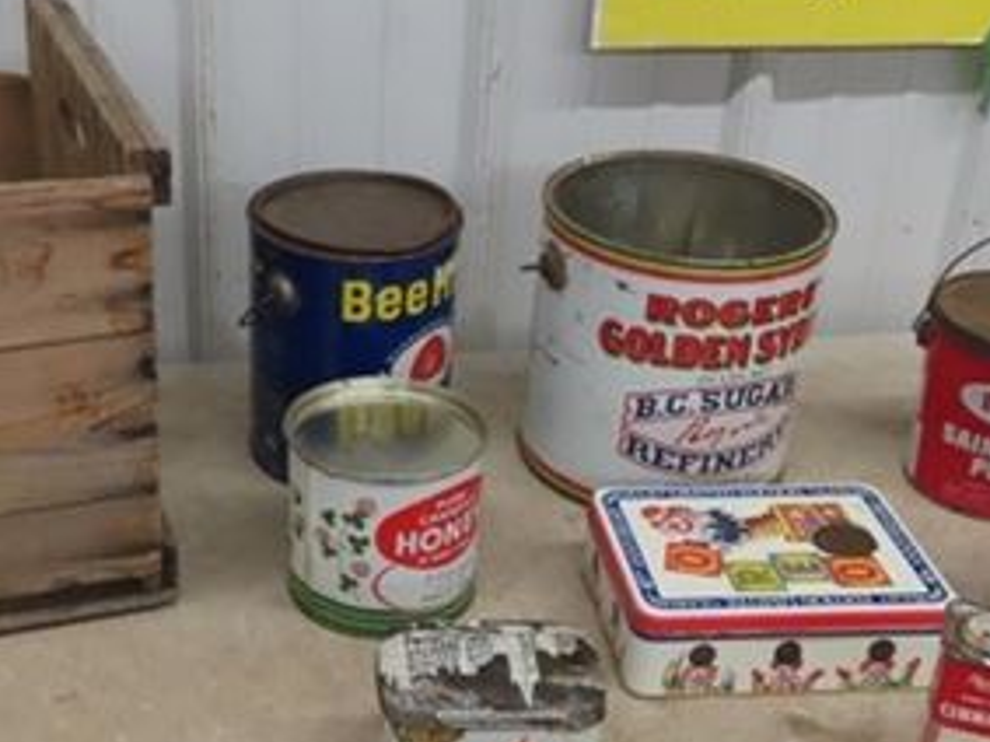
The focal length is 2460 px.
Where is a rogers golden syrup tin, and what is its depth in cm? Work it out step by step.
Pixel: (669, 320)
Opposite edges: (585, 495), (729, 162)
Size in the image = sqrt((729 - 585)**2 + (495 - 162)**2) = 363 px
Real size ~ 20.8 cm
Depth = focal length * real size / size in the image = 2460 * 20.8 / 363 = 141.0 cm
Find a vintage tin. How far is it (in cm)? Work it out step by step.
Pixel: (764, 589)
Opposite edges: (585, 568), (946, 607)
Size in the image = sqrt((946 - 585)**2 + (607 - 568)**2) = 363 px
Real size ~ 19.4 cm
Depth = focal length * real size / size in the image = 2460 * 19.4 / 363 = 131.5 cm
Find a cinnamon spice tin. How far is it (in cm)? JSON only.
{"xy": [988, 733], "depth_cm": 119.6}
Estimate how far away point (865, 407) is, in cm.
160.3
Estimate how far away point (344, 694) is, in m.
1.304
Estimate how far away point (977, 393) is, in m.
1.459
